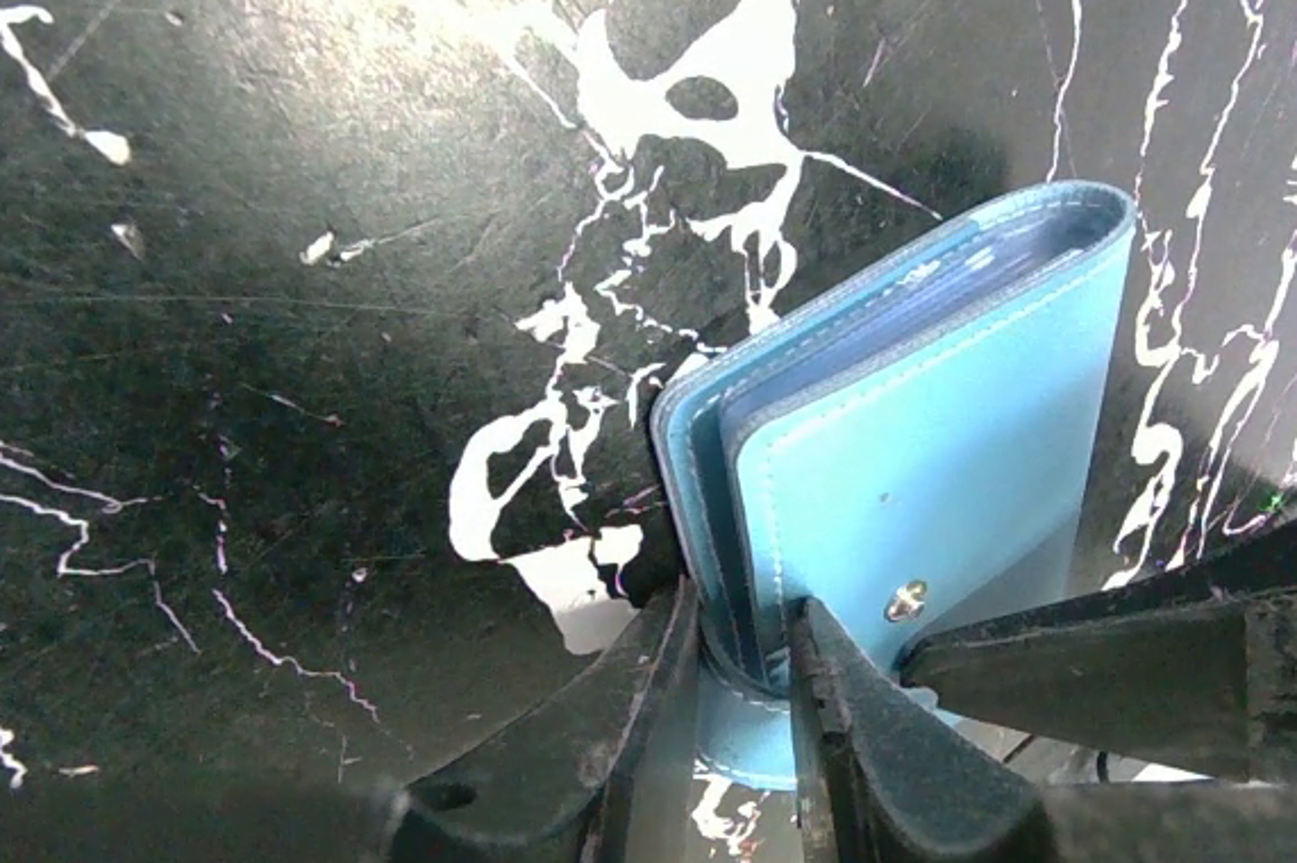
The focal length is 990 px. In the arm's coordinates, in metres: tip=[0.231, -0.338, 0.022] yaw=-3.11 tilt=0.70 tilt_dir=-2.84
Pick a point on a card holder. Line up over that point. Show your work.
Card holder: at (873, 446)
Where the gripper would land: (736, 600)
Offset right in the picture ≈ 0.015 m
Offset up in the picture ≈ 0.030 m
Picture right, in the arm's axes = (cos(yaw), sin(yaw)) = (cos(-3.11), sin(-3.11)) = (-1.000, -0.032)
Picture up, in the arm's axes = (-sin(yaw), cos(yaw)) = (0.032, -1.000)
Move = offset right × picture right + offset up × picture up = 0.015 × (-1.000, -0.032) + 0.030 × (0.032, -1.000) = (-0.014, -0.030) m
New position = tip + move = (0.231, -0.338) + (-0.014, -0.030) = (0.217, -0.368) m
Distance to move = √((-0.014)² + (-0.030)²) = 0.033 m
Already lined up (within 0.02 m)? 0.033 ≥ 0.02, so no
